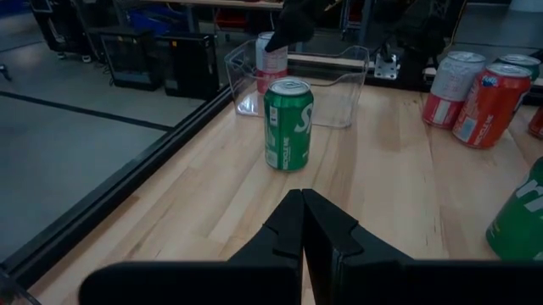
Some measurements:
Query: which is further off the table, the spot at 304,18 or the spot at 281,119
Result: the spot at 304,18
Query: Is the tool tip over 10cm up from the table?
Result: yes
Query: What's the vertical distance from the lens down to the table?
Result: about 26.0cm
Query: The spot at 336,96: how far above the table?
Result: about 4.6cm
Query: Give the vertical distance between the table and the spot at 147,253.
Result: about 0.0cm
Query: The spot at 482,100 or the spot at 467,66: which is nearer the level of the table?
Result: the spot at 482,100
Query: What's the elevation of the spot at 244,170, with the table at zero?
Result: about 0.0cm
